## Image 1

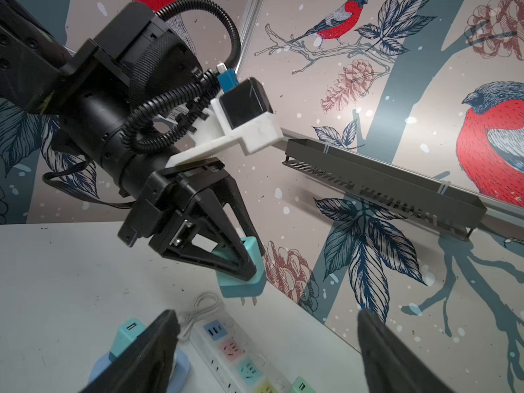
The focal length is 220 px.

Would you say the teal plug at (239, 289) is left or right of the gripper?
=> left
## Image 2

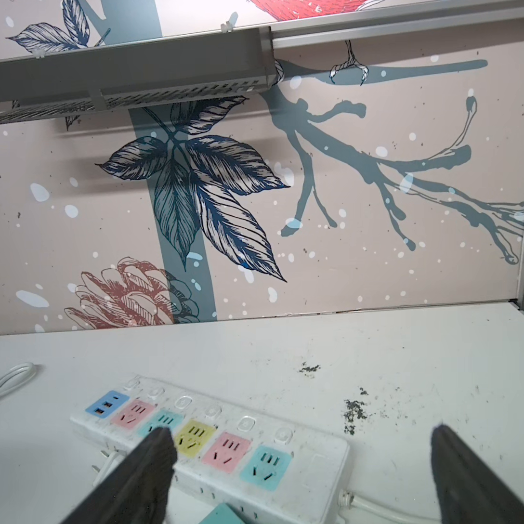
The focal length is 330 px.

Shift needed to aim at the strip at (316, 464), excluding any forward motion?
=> right by 0.015 m; down by 0.183 m
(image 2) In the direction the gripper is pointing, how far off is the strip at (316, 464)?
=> 0.108 m
